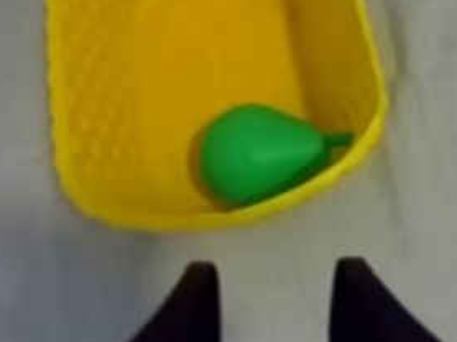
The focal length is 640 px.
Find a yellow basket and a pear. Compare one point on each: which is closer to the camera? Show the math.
Yellow basket: pixel (206, 7), depth: about 47.3 cm
Pear: pixel (263, 150), depth: about 39.9 cm
Comparison: 39.9 < 47.3
Closer: pear
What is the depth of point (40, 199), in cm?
46.9
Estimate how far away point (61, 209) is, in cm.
46.5
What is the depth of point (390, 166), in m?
0.446
